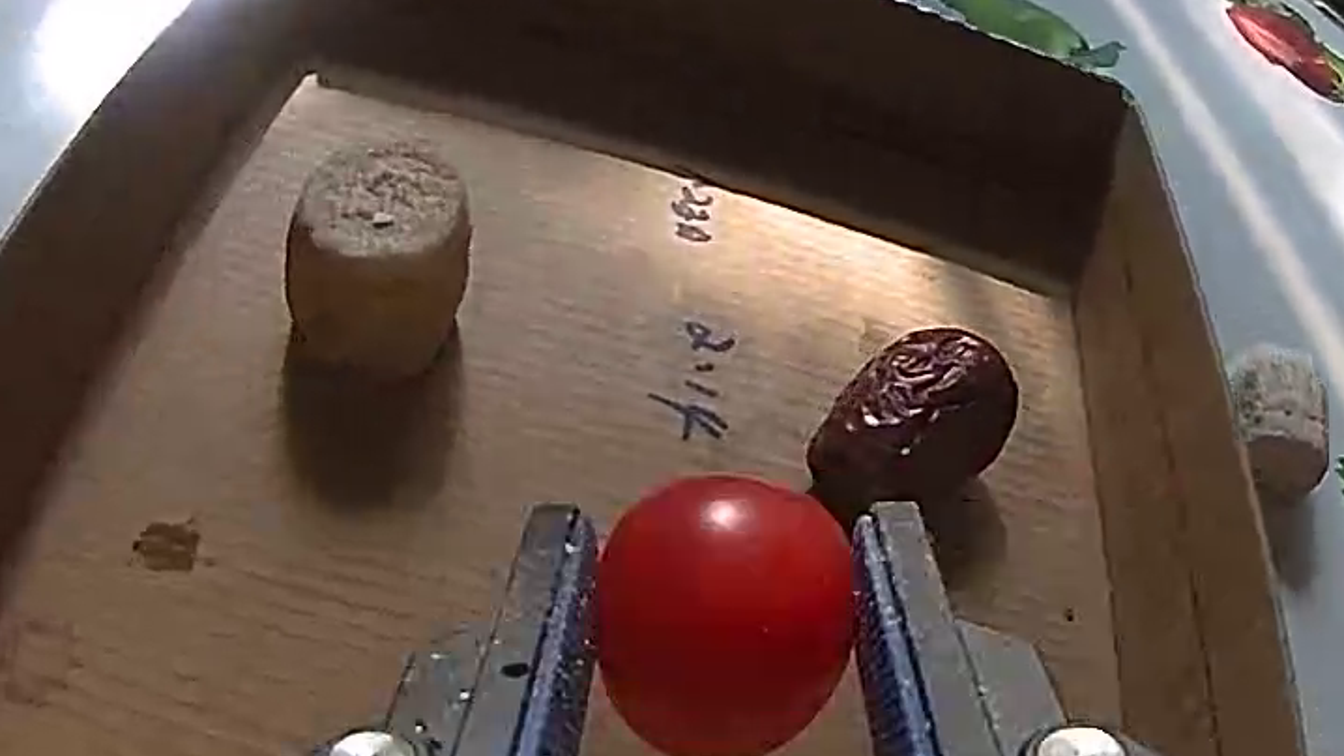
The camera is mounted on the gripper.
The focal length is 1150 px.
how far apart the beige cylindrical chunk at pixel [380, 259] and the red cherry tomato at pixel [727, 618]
93 mm

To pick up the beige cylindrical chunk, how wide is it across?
31 mm

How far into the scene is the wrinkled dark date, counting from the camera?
196 mm

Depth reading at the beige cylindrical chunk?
177 mm

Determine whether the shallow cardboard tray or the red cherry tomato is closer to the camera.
the red cherry tomato

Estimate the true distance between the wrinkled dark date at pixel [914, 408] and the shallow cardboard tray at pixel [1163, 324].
72 mm

